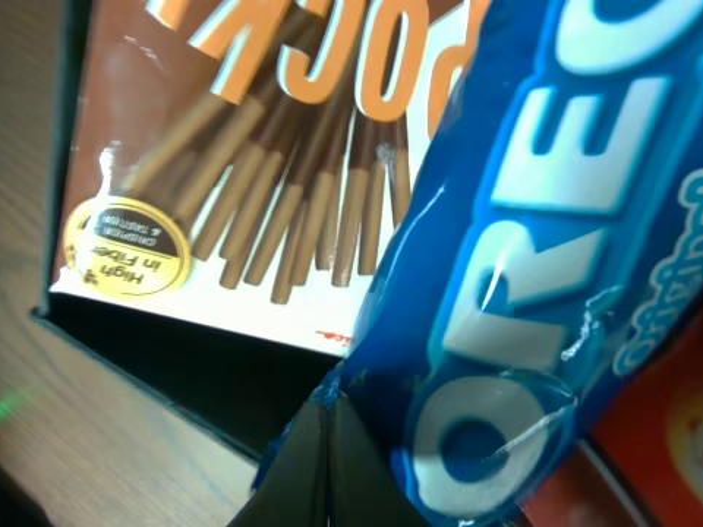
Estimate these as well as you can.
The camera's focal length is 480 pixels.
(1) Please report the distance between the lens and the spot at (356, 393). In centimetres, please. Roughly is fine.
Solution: About 9 centimetres.
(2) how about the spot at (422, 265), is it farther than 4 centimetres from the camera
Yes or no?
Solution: Yes.
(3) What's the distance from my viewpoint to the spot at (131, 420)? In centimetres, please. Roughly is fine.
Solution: About 24 centimetres.
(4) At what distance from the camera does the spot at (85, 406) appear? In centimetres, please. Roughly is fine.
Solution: About 25 centimetres.
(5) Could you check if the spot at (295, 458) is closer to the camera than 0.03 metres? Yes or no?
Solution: No.
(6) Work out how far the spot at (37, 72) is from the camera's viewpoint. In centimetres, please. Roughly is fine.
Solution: About 20 centimetres.
